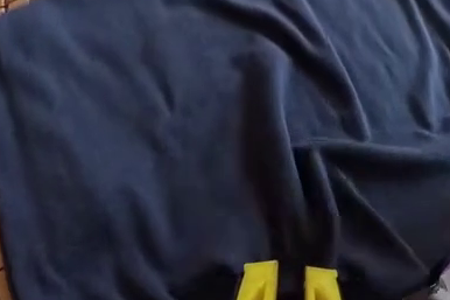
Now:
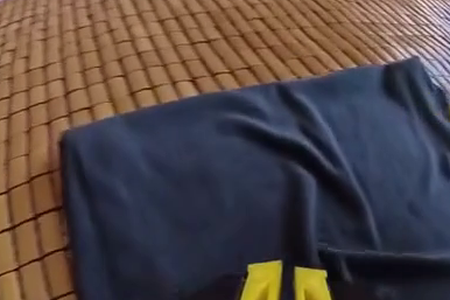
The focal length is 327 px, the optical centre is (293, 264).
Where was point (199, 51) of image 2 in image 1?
out of view
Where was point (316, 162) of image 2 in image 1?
[292, 40]
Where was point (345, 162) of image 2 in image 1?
[328, 42]
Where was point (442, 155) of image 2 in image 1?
[442, 51]
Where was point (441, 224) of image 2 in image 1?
[442, 127]
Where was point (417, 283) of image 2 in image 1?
[413, 191]
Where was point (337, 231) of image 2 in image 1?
[316, 118]
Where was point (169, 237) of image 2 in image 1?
[106, 128]
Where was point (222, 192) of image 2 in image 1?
[174, 72]
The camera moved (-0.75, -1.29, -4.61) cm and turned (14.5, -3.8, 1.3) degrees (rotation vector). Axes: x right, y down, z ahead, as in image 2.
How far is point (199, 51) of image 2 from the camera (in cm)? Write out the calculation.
In image 1: out of view, so can't triangulate
Depth by eye ≈ 32.8 cm
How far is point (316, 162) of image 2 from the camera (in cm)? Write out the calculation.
In image 1: (292, 40)
Lens distortion: too large to triangulate
Depth by eye ≈ 27.9 cm
